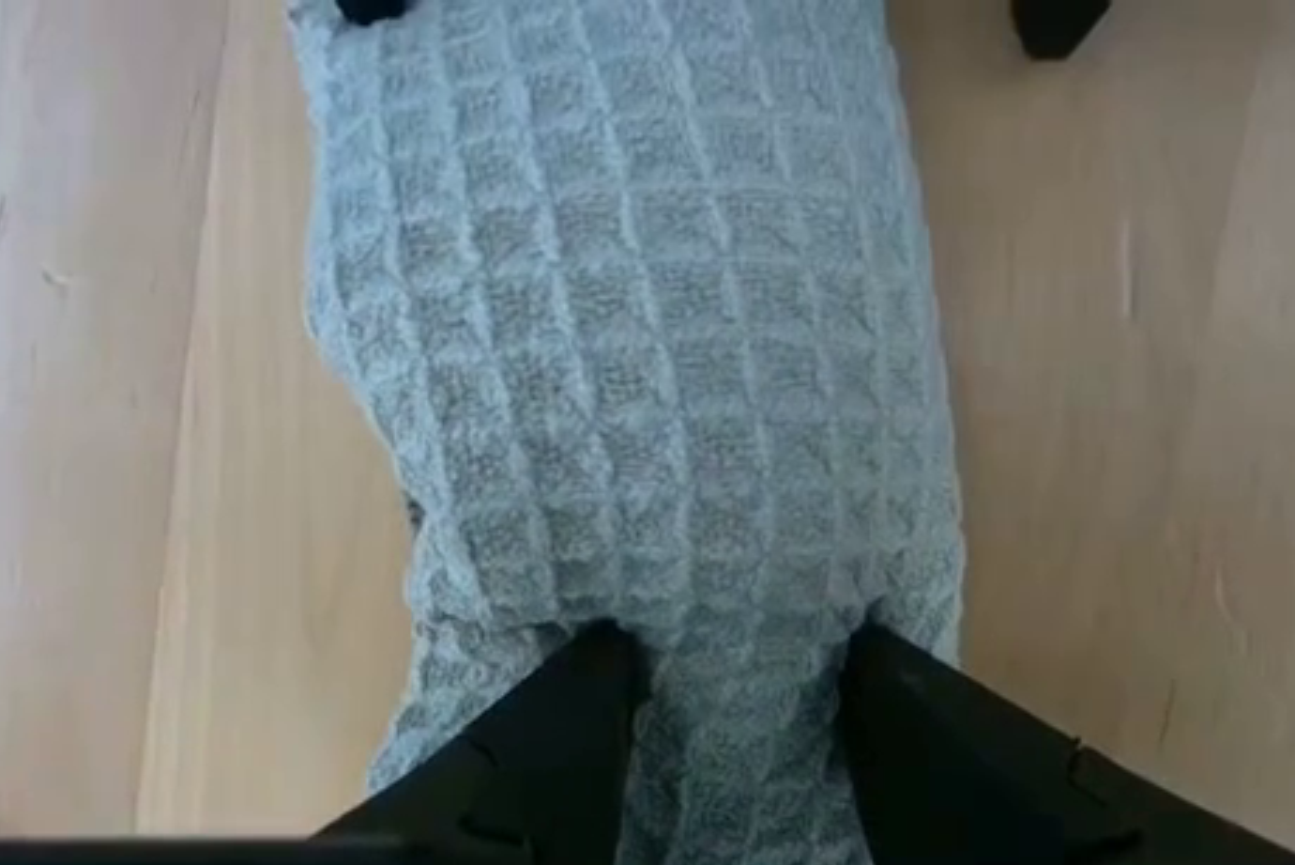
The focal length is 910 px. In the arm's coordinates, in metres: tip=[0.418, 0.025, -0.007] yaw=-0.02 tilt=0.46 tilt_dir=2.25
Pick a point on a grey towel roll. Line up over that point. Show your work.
Grey towel roll: pixel (730, 663)
Where the gripper would land: (751, 674)
Error right in the image ≈ 0.001 m
Error up in the image ≈ 0.004 m
Image right, in the arm's axes = (cos(yaw), sin(yaw)) = (cos(-0.02), sin(-0.02)) = (1.000, -0.020)
Image up, in the arm's axes = (-sin(yaw), cos(yaw)) = (0.020, 1.000)
Move = error right · image right + error up · image up = 0.001 · (1.000, -0.020) + 0.004 · (0.020, 1.000) = (0.001, 0.004) m
Target = tip + move = (0.418, 0.025) + (0.001, 0.004) = (0.419, 0.029) m
Length of the move = √(0.001² + 0.004²) = 0.004 m
Lined up before the move (within 0.02 m)? 0.004 < 0.02, so yes
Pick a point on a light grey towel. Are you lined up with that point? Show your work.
Light grey towel: pixel (646, 339)
Where the gripper would land: (751, 674)
Error right in the image ≈ -0.006 m
Error up in the image ≈ 0.037 m
Image right, in the arm's axes = (cos(yaw), sin(yaw)) = (cos(-0.02), sin(-0.02)) = (1.000, -0.020)
Image up, in the arm's axes = (-sin(yaw), cos(yaw)) = (0.020, 1.000)
Move = error right · image right + error up · image up = -0.006 · (1.000, -0.020) + 0.037 · (0.020, 1.000) = (-0.005, 0.037) m
Target = tip + move = (0.418, 0.025) + (-0.005, 0.037) = (0.413, 0.062) m
Length of the move = √((-0.005)² + 0.037²) = 0.037 m
Lined up (within 0.02 m)? 0.037 ≥ 0.02, so no
